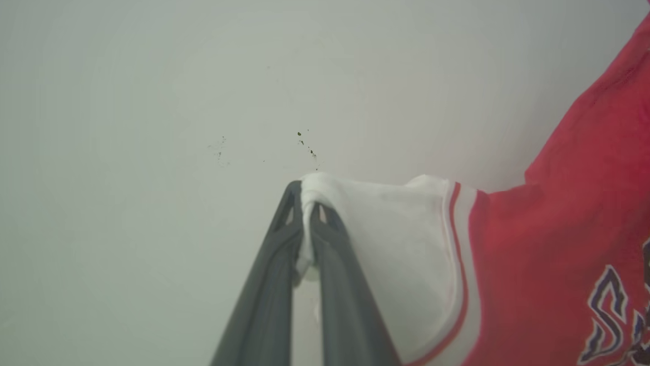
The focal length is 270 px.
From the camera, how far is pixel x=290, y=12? 26 cm
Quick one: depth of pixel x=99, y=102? 24 cm
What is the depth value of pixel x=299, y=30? 26 cm
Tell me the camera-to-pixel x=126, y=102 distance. 25 cm
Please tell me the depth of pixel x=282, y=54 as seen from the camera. 26 cm
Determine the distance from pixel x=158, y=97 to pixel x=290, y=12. 15 cm
